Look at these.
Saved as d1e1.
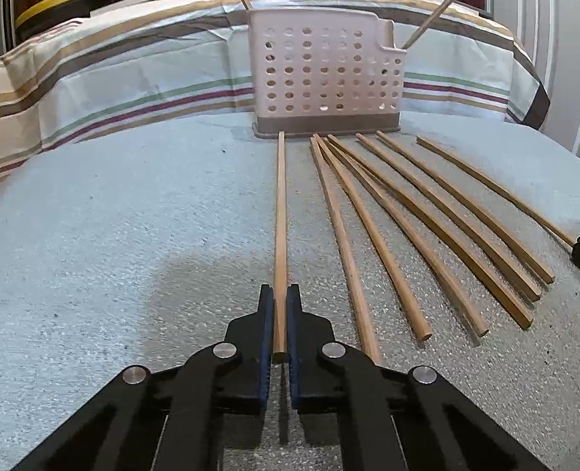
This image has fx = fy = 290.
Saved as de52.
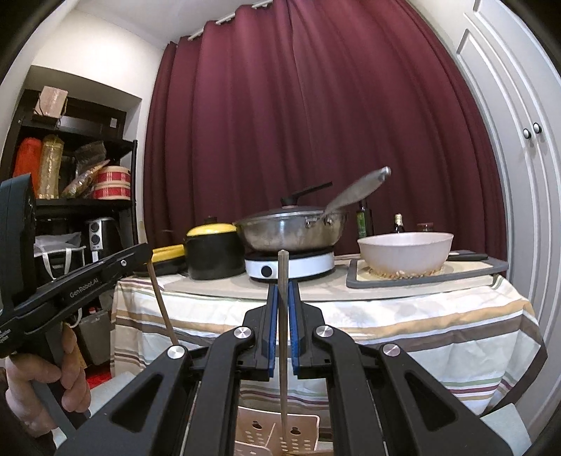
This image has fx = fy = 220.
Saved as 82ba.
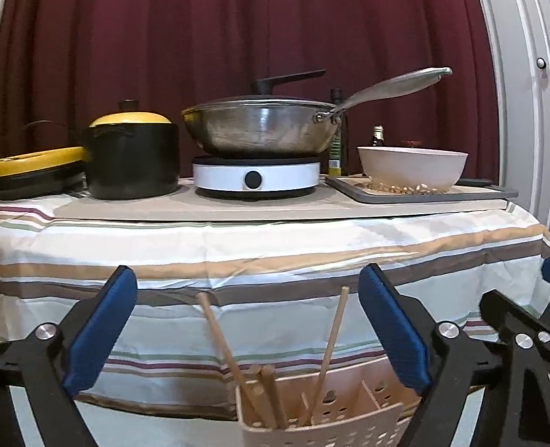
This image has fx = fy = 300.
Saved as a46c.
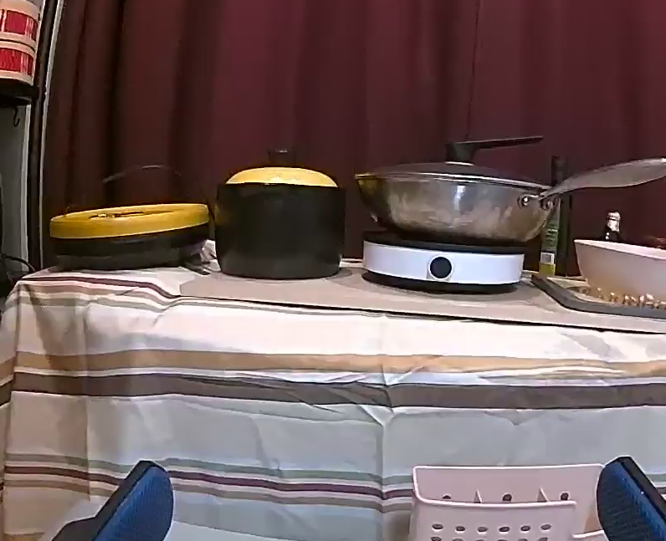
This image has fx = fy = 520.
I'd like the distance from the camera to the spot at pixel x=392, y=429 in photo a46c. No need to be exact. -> About 60 centimetres
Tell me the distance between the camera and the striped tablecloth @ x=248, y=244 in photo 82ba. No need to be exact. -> About 42 centimetres
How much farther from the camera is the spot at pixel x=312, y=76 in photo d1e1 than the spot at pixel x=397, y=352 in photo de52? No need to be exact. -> 22 centimetres
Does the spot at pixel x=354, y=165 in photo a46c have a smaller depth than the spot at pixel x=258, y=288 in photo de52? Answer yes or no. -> No
